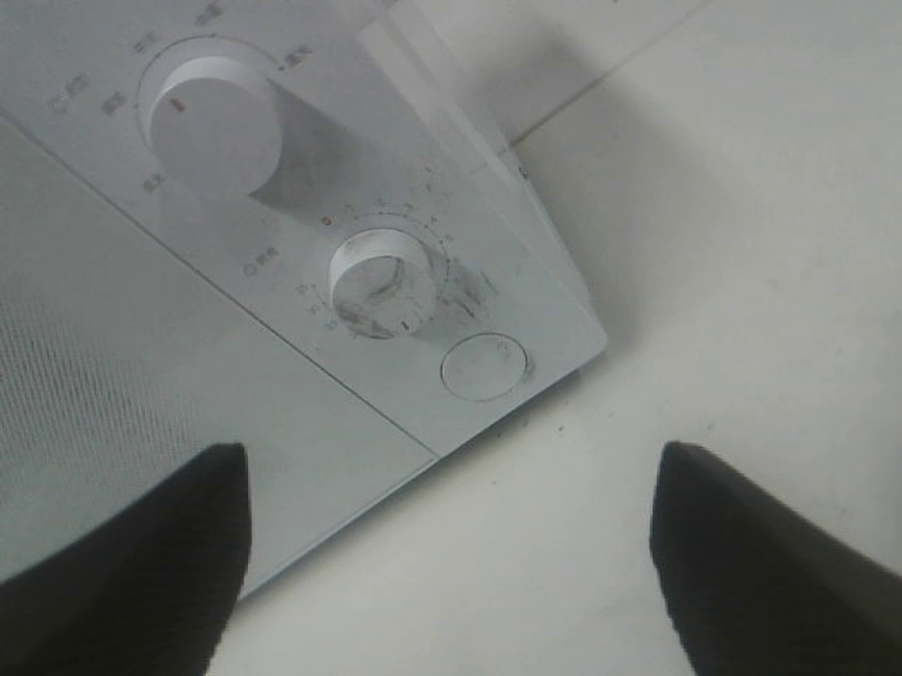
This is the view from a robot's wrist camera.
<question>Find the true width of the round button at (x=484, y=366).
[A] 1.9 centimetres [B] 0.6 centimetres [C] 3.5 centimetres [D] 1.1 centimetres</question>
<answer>[C]</answer>
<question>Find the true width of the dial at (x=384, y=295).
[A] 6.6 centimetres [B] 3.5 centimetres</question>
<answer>[B]</answer>
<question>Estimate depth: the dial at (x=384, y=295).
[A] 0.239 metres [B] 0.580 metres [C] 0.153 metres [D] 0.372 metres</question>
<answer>[A]</answer>
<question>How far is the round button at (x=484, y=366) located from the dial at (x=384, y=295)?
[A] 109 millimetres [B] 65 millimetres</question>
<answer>[B]</answer>
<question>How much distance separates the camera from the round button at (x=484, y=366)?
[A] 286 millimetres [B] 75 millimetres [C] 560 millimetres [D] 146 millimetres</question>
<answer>[A]</answer>
